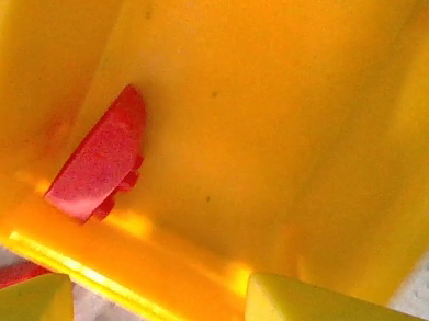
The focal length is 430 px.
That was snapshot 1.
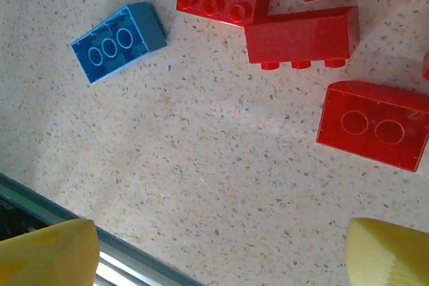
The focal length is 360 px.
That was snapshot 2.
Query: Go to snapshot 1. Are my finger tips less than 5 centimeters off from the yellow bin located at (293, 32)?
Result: no
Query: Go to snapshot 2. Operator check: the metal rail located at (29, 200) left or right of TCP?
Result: left
